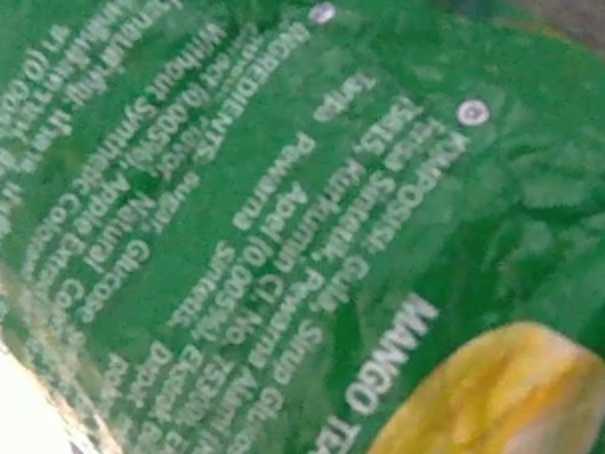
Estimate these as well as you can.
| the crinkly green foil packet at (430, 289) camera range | 0.055 m |
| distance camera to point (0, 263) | 0.069 m |
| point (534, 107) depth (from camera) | 0.060 m |
